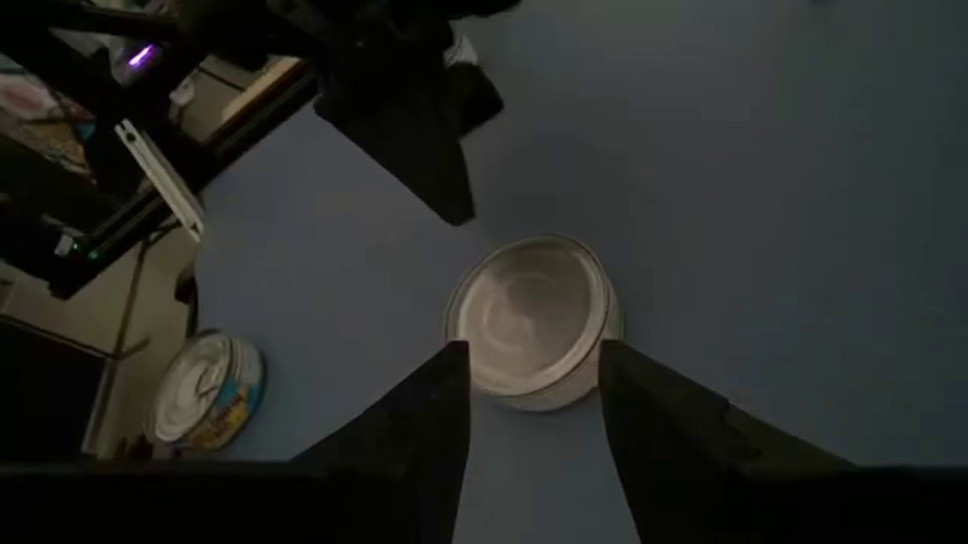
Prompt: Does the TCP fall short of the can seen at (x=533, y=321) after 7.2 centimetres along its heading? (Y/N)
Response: Y

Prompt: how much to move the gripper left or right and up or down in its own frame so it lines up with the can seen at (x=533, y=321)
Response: right by 1.1 centimetres / down by 4.7 centimetres

